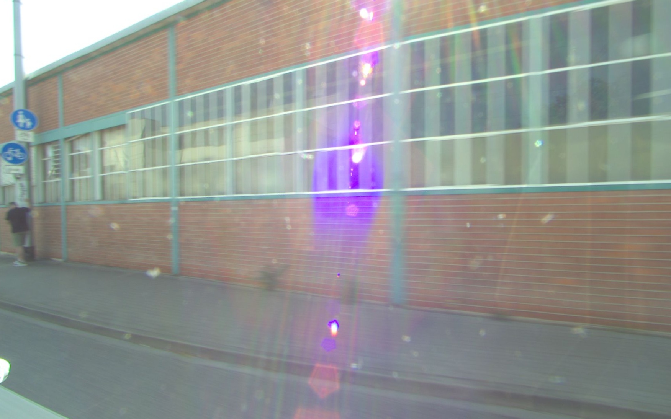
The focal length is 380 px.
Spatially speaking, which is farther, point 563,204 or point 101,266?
point 101,266

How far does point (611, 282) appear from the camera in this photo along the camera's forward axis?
4125mm

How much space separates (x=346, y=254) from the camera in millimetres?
5654

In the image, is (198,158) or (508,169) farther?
(198,158)

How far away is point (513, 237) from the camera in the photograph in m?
4.56

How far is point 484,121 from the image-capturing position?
5217 millimetres

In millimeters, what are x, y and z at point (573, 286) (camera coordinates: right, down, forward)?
(2751, 857, 4269)

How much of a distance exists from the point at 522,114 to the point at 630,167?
1370 millimetres

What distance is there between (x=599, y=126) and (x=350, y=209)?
3.22 meters

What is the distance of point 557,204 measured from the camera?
436cm

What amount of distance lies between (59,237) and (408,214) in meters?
10.6

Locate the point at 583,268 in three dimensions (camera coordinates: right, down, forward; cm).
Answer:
(283, 65, 423)

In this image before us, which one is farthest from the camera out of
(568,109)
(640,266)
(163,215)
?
(163,215)

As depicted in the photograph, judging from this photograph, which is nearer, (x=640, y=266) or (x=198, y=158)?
(x=640, y=266)

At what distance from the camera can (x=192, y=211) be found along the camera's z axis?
7.62 metres

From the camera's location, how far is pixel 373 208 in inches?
213

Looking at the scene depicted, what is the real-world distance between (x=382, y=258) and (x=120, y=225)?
6928mm

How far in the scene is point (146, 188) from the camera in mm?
8555

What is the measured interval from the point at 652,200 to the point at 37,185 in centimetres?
1483

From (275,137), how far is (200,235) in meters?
2.39

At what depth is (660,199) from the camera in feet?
12.9

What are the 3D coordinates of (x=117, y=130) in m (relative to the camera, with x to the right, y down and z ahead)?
(-5.35, -1.87, 9.37)

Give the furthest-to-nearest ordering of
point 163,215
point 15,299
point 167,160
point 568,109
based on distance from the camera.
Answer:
point 167,160 > point 163,215 > point 15,299 > point 568,109
